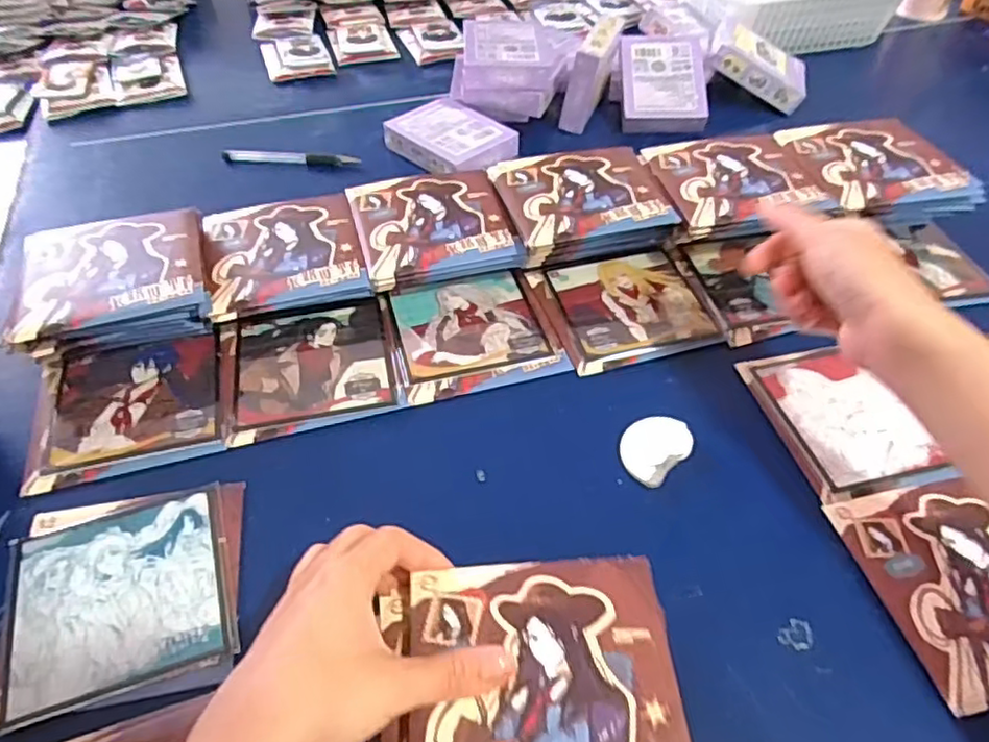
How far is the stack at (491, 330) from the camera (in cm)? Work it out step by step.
Edge pixels: (404, 399), (571, 362)
Actual size: about 12.5 cm
Apparent size = sqrt((571 - 404)^2 + (399 - 362)^2) = 171 px
Focal length: about 690 px
Distance from the camera = focal length * actual size / apparent size = 690 * 12.5 / 171 = 50.4 cm
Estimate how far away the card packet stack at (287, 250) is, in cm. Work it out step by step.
Edge pixels: (205, 270), (359, 242)
Actual size: about 12.0 cm
Apparent size = sqrt((359 - 205)^2 + (270 - 242)^2) = 157 px
Distance from the camera = focal length * actual size / apparent size = 690 * 12.0 / 157 = 52.7 cm
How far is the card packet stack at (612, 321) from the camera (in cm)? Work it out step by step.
Edge pixels: (524, 273), (723, 340)
Actual size: about 15.9 cm
Apparent size = sqrt((723 - 524)^2 + (340 - 273)^2) = 210 px
Distance from the camera = focal length * actual size / apparent size = 690 * 15.9 / 210 = 52.2 cm
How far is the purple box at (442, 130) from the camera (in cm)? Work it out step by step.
Edge pixels: (383, 124), (518, 151)
Actual size: about 13.5 cm
Apparent size = sqrt((518 - 383)^2 + (151 - 124)^2) = 138 px
Distance from the camera = focal length * actual size / apparent size = 690 * 13.5 / 138 = 67.5 cm
